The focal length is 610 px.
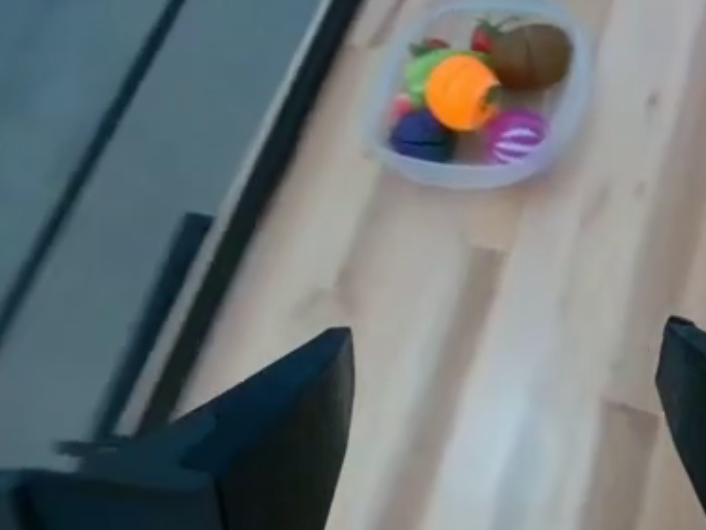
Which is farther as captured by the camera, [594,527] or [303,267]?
[303,267]

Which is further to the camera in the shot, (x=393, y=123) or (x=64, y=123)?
(x=64, y=123)

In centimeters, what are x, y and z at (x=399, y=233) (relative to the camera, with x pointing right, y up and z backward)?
(3.9, 2.5, -49.7)

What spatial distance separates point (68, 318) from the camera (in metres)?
1.831

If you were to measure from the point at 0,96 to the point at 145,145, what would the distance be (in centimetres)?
75.3

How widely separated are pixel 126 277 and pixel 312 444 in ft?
5.955

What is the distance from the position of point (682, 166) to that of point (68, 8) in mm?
2480

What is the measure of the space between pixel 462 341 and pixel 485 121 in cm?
16.4

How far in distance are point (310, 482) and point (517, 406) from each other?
1.159 feet

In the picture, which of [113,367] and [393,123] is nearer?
[393,123]

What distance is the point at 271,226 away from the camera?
0.552 meters

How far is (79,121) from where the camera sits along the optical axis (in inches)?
83.14

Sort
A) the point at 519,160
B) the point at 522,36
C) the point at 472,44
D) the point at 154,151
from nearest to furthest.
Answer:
1. the point at 519,160
2. the point at 522,36
3. the point at 472,44
4. the point at 154,151

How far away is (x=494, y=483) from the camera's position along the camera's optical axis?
0.401 m

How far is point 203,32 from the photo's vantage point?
2.023m

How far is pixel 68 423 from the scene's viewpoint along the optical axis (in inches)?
67.13

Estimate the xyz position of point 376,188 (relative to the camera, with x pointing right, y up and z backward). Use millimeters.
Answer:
(22, 65, -521)

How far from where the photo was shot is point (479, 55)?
453 millimetres

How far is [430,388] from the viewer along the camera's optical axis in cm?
44.2

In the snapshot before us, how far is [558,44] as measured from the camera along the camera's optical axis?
44.3cm

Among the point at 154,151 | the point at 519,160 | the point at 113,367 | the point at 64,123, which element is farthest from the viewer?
the point at 64,123

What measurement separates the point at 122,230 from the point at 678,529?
1760 millimetres

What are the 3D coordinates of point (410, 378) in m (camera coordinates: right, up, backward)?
(0.044, -0.084, -0.451)
